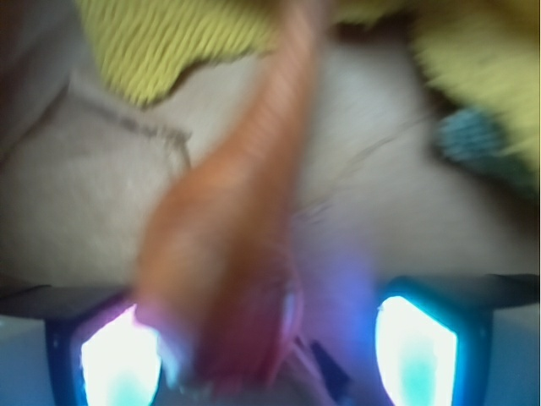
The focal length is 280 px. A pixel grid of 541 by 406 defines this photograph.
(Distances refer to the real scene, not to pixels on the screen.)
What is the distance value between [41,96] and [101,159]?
2.5 cm

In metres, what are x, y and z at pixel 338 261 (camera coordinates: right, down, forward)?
(0.020, 0.013, 0.068)

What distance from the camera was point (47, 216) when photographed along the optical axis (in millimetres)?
72

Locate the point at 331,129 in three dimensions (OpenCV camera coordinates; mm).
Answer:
(19, -19, 69)

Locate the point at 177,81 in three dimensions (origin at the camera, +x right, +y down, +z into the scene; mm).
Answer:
(-21, -33, 72)

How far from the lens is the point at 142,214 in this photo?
70 millimetres

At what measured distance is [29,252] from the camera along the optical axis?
7.2cm

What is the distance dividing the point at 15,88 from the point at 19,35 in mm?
15

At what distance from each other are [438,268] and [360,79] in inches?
2.00

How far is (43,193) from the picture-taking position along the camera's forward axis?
0.073 m

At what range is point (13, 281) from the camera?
0.237ft

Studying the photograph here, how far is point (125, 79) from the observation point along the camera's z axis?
68 mm

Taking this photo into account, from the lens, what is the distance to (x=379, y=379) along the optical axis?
66mm

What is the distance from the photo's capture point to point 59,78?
71 mm

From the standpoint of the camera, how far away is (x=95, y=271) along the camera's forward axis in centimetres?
7.1
